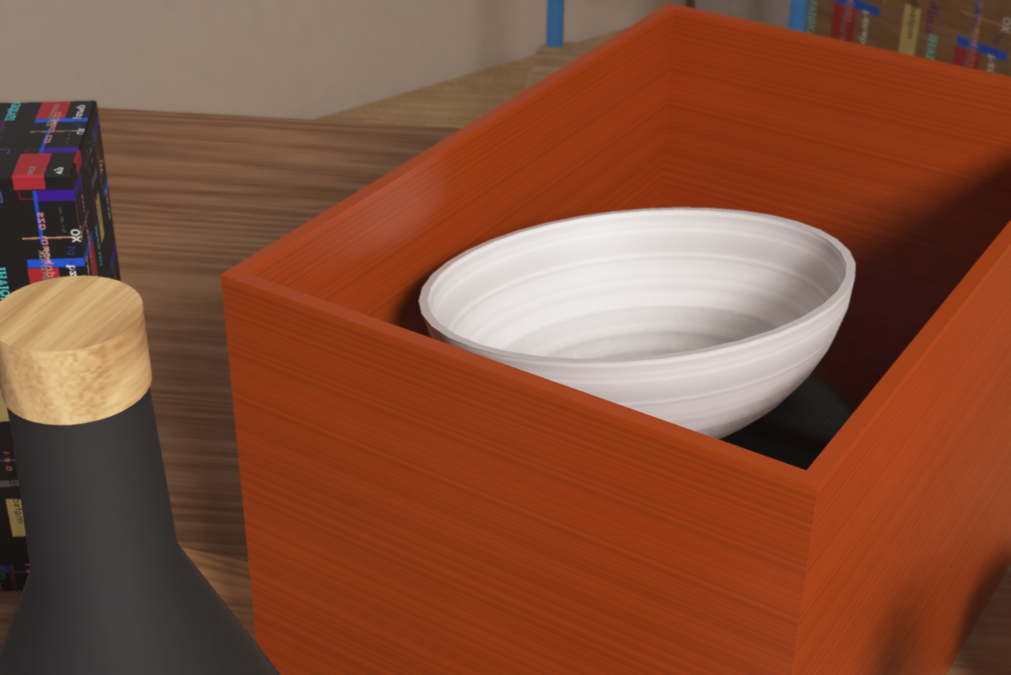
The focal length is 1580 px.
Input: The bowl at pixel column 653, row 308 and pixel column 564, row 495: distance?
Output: Around 16.4 cm
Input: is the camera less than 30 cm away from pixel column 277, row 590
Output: Nope
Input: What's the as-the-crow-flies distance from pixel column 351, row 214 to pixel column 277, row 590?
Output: Around 13.4 cm
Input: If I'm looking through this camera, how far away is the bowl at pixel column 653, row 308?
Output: Around 60.2 cm
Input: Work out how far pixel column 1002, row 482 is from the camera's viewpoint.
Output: Around 63.7 cm
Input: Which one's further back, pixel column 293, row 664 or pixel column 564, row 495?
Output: Pixel column 293, row 664
